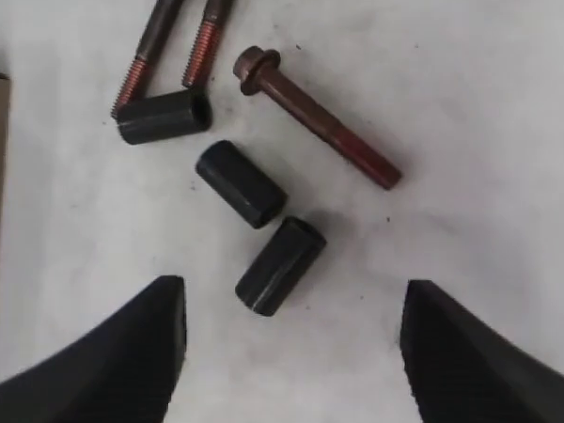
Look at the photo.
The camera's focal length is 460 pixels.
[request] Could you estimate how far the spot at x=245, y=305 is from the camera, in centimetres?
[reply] about 18.8cm
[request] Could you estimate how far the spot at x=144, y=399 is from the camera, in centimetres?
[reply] about 9.4cm
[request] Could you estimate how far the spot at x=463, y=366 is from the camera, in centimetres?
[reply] about 8.5cm
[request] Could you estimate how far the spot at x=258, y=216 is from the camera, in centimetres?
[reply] about 17.2cm
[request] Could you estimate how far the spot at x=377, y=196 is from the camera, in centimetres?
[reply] about 17.2cm
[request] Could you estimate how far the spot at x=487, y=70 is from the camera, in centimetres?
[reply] about 16.1cm
